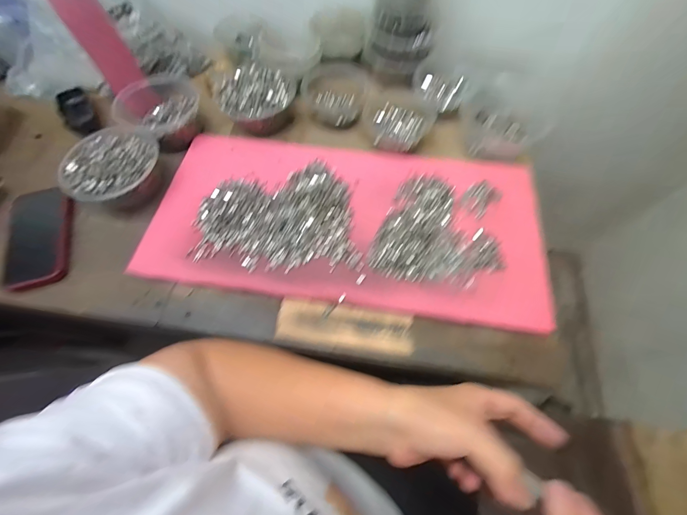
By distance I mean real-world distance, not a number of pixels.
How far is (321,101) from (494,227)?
38.1 cm

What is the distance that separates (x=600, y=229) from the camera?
3.165 feet

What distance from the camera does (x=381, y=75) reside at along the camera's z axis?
1.870ft

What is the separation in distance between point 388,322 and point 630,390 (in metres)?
0.940

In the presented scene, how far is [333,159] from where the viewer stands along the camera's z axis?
0.501 metres

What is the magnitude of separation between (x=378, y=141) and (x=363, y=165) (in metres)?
0.053

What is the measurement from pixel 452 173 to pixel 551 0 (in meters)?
0.430

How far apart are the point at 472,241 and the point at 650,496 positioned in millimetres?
323

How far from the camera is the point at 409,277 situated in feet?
1.355

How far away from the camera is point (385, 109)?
522 millimetres

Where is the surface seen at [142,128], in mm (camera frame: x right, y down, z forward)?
(-338, -216, 505)

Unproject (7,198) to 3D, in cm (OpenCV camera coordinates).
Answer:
(-54.1, -9.5, 48.2)

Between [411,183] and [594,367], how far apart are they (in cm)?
100.1

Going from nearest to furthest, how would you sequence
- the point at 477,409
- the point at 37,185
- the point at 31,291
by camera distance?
1. the point at 477,409
2. the point at 31,291
3. the point at 37,185

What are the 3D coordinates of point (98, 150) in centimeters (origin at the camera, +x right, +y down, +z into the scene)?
(-35.4, -15.5, 43.4)

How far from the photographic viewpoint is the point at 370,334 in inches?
15.48

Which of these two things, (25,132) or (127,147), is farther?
(25,132)

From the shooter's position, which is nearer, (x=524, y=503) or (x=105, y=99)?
(x=524, y=503)

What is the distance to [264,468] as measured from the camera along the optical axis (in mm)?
234

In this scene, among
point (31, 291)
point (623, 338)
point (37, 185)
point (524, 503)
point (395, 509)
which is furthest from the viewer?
point (623, 338)

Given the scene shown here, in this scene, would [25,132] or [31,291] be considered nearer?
[31,291]

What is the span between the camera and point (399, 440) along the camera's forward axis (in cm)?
22.8

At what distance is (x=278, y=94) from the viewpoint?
50.9cm
